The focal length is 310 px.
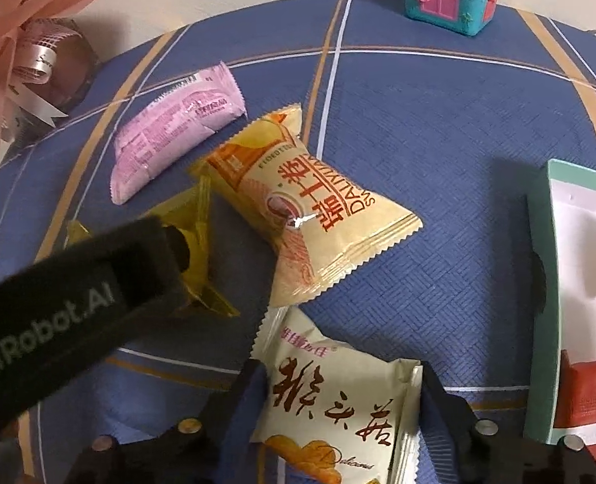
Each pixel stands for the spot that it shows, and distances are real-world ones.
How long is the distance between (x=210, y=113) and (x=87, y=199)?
0.132 m

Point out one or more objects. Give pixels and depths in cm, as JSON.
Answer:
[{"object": "green-rimmed box", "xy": [540, 229], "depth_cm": 11.1}, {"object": "pink packet", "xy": [175, 129], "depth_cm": 17.8}, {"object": "yellow-orange roll packet", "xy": [308, 220], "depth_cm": 11.2}, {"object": "cream snack packet", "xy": [339, 413], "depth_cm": 9.9}]

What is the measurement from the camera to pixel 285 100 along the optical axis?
19.7cm

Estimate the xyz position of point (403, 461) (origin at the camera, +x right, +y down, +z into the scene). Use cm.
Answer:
(3.6, 7.8, 8.7)

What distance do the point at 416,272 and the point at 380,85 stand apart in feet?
0.427

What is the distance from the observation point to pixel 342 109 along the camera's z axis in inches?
7.16

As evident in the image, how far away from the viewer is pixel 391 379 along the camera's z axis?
10.0 centimetres

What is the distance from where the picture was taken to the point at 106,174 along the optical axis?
8.74 inches

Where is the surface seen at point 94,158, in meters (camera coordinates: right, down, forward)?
(-0.190, -0.084, 0.241)

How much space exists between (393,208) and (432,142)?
6.7 cm

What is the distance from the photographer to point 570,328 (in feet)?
0.328

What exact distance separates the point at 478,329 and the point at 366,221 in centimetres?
6.8

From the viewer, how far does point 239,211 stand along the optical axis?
147 mm

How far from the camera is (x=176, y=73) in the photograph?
0.260 metres

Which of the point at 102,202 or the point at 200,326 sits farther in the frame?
the point at 102,202

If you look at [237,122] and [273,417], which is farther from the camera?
[237,122]

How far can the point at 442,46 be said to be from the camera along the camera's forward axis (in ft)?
0.647

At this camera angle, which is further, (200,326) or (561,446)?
(200,326)
